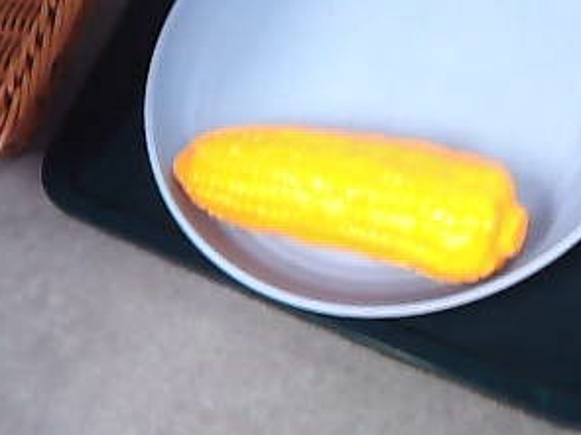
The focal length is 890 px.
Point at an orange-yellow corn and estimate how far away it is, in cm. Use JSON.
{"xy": [432, 209], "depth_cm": 30.4}
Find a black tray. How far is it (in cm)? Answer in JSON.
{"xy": [572, 343], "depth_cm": 31.8}
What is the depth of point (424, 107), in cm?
36.5
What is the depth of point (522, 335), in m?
0.32
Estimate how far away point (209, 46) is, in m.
0.39
